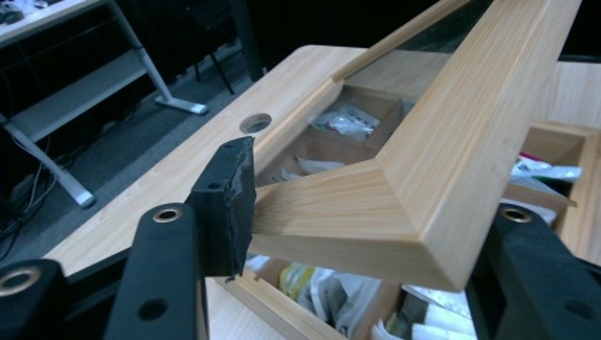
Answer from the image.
**Between the point at <349, 131> and the point at <186, 68>, which is nearer the lens?**
point at <349, 131>

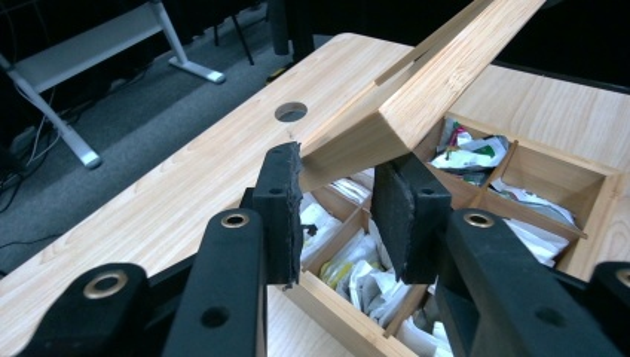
**Between the point at <510, 252> and the point at <183, 31>, which is nearer the lens?**
point at <510, 252>

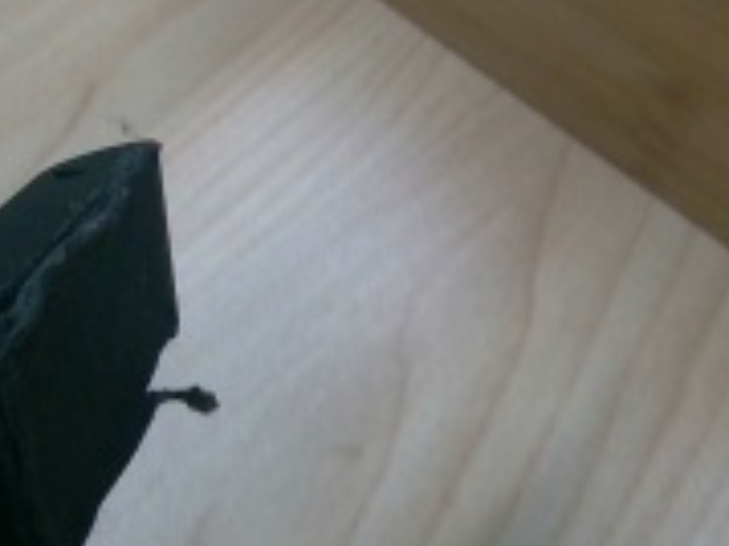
**Between the point at <270, 120> and the point at <625, 103>, which is nearer the lens?**
point at <625, 103>

